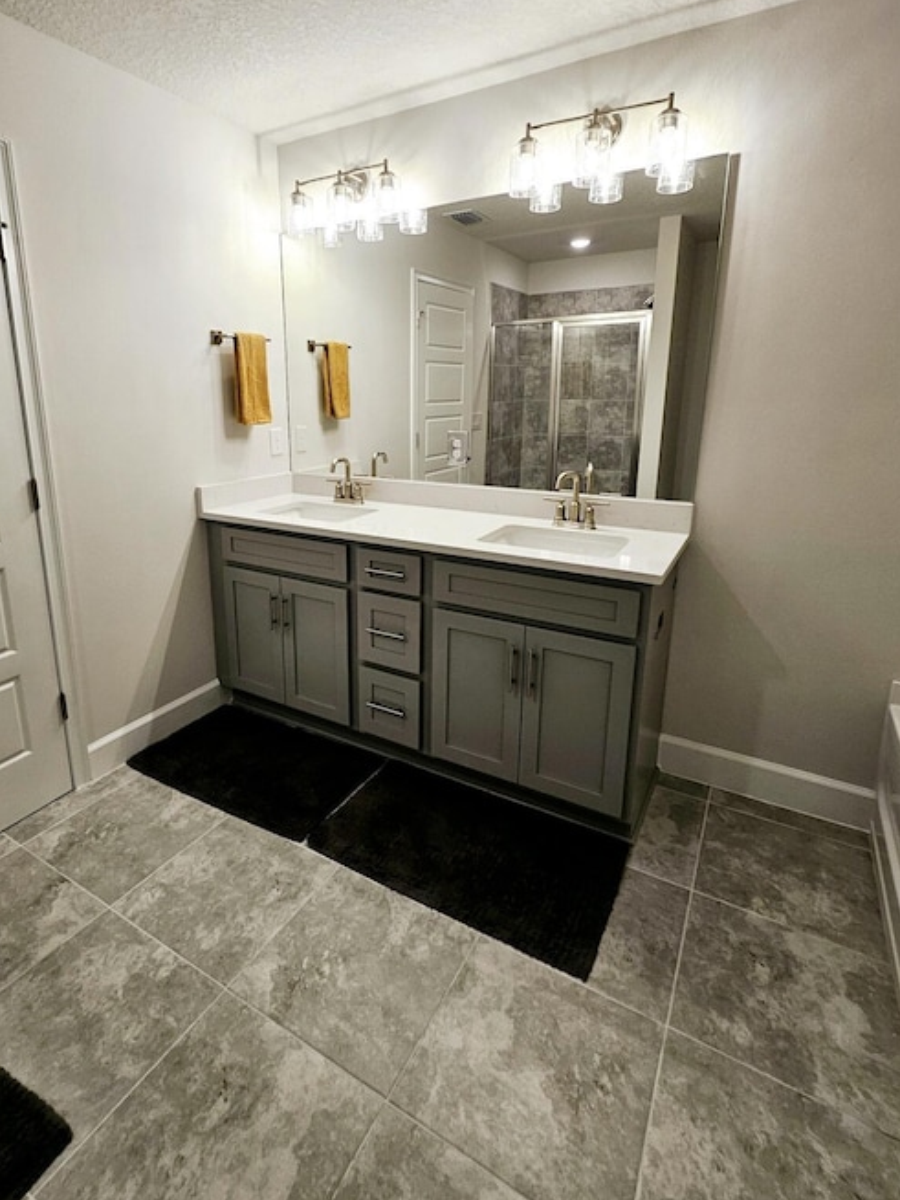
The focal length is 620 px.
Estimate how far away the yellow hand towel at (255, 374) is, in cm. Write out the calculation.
Opposite edges: (248, 333), (254, 427)
Actual span ≈ 40.2 cm
Apparent span = √((254 − 248)² + (427 − 333)²) = 94 px
Distance = focal length × actual span ÷ apparent span = 620 × 40.2 ÷ 94 = 265.1 cm
